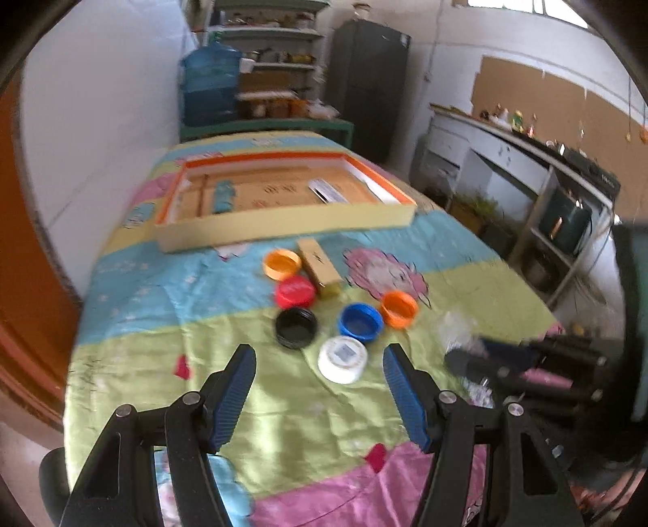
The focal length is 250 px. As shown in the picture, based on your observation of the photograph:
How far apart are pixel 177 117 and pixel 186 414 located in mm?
1084

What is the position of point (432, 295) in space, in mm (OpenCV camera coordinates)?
(103, 11, 215)

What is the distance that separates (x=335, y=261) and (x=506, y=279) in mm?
224

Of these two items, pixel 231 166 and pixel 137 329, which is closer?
pixel 137 329

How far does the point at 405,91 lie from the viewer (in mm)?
1787

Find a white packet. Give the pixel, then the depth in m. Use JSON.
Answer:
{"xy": [328, 193], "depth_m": 0.317}

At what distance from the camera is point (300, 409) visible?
0.432 ft

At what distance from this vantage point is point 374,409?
0.136 meters

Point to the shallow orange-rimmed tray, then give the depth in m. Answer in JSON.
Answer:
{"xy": [284, 225], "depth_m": 0.245}

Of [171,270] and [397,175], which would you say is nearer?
[171,270]

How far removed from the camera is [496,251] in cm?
108.7

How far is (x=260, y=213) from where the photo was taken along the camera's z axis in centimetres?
22.6

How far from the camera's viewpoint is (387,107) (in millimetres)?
1808

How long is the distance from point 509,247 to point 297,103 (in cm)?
128.6

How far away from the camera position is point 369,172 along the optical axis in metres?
0.372

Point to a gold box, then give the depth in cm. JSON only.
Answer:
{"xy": [320, 268], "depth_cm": 20.1}

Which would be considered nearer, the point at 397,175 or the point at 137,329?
the point at 137,329

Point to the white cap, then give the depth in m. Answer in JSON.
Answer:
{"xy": [342, 359], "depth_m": 0.147}

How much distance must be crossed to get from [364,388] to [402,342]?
5.0cm

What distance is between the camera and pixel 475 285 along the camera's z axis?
0.237 m

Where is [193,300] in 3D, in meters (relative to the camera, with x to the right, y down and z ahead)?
(-0.101, 0.013, 0.179)
